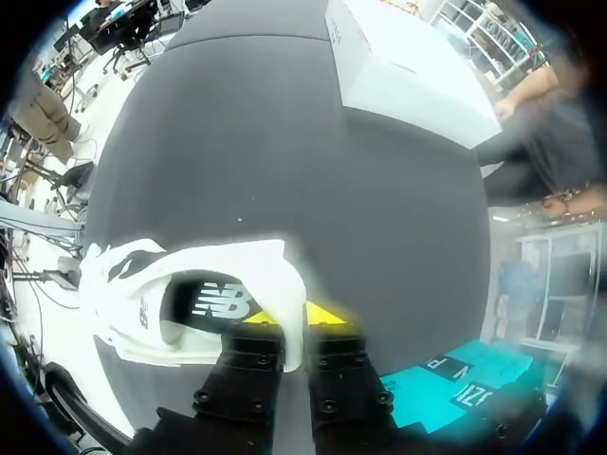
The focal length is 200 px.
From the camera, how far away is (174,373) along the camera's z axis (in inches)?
6.86

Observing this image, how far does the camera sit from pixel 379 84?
18.8cm

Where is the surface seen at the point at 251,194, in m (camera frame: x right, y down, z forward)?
(-0.049, -0.038, 0.211)

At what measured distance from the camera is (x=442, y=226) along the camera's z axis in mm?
235

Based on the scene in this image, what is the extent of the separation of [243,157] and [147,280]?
169 mm

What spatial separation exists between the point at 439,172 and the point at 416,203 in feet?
0.274

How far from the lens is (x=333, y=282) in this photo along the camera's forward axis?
210 millimetres

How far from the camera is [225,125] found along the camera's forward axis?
0.713ft

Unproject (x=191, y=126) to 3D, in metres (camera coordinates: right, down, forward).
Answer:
(-0.140, -0.136, 0.212)

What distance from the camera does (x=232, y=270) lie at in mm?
109

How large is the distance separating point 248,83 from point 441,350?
509mm

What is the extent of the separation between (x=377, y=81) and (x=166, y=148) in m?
0.281

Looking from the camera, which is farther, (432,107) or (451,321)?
(451,321)

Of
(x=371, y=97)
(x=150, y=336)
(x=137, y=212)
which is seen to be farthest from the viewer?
(x=371, y=97)

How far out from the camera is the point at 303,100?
0.233 m

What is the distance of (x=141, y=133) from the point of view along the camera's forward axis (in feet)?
0.668

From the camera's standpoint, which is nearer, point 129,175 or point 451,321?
point 129,175

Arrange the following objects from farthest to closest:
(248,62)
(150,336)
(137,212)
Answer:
1. (248,62)
2. (137,212)
3. (150,336)

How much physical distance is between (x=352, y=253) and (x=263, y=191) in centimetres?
12.0

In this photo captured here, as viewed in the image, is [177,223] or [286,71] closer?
[177,223]

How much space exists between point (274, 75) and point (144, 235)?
28.6 centimetres

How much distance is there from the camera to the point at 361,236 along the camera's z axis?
21.9cm

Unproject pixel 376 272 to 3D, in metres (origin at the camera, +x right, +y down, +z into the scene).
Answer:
(0.092, 0.050, 0.217)
